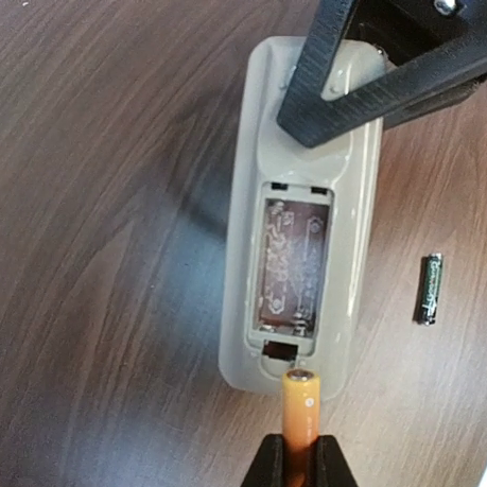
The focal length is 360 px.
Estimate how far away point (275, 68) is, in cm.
10.6
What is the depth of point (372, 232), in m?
0.21
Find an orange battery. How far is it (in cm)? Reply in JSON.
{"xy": [299, 384], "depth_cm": 8.7}
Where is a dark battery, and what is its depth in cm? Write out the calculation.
Position in the image: (433, 262)
Opposite edges: (425, 325), (434, 254)
Size in pixels = sqrt((434 - 425)^2 + (325 - 254)^2) = 72 px
Physical size ≈ 4.3 cm
Distance = focal length * physical size / size in pixels = 360 * 4.3 / 72 = 21.5 cm
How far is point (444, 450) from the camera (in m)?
0.19
